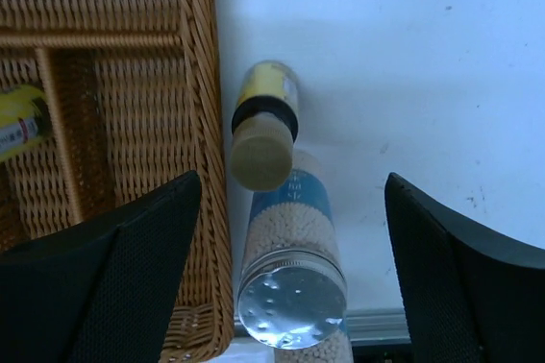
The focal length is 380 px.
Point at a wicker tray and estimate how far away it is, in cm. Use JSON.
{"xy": [108, 16], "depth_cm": 27.2}
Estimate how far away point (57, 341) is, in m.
0.068
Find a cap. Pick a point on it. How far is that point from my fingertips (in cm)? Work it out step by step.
Where the fingertips would meet: pixel (291, 180), depth ≈ 14.9 cm
Cap: pixel (261, 149), depth ≈ 16.0 cm
Ahead = object depth − fingertip depth = 16.0 − 14.9 = 1.1 cm
Right of the fingertips ≈ -1.3 cm
Down from the fingertips ≈ -1.2 cm
Distance = √(ahead² + right² + down²) = √(1.1² + (-1.3)² + (-1.2)²) = 2.1 cm
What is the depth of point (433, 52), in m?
0.298
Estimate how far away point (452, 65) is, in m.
0.303
